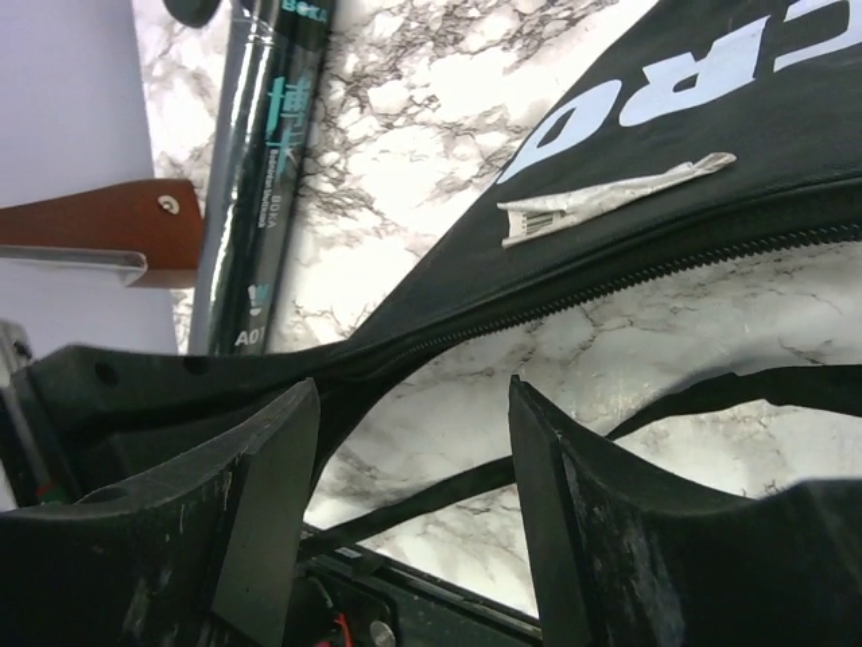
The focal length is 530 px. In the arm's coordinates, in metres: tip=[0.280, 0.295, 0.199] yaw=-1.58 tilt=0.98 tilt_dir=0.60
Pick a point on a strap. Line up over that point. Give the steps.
Strap: at (812, 387)
Where the gripper would land: (641, 327)
Error right in the picture ≈ 0.078 m
Error up in the picture ≈ -0.022 m
Picture right, in the arm's axes = (cos(yaw), sin(yaw)) = (cos(-1.58), sin(-1.58)) = (-0.009, -1.000)
Picture up, in the arm's axes = (-sin(yaw), cos(yaw)) = (1.000, -0.009)
Move = error right × picture right + error up × picture up = 0.078 × (-0.009, -1.000) + (-0.022) × (1.000, -0.009) = (-0.023, -0.078) m
New position = tip + move = (0.280, 0.295) + (-0.023, -0.078) = (0.257, 0.217) m
Length of the move = √((-0.023)² + (-0.078)²) = 0.081 m
Already lined up (within 0.02 m)? 0.081 ≥ 0.02, so no
